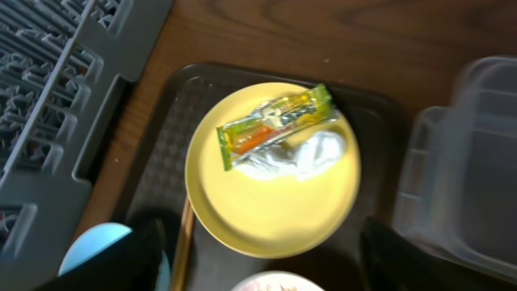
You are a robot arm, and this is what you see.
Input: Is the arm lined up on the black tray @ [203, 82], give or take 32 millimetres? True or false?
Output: False.
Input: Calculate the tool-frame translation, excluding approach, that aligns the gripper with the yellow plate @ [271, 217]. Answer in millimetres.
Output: The in-plane displacement from the gripper axis to the yellow plate @ [271, 217] amounts to 16 millimetres to the right and 114 millimetres down.
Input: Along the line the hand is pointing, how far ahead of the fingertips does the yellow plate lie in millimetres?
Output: Along the tool axis, the yellow plate sits beyond the tool tip by 148 millimetres.
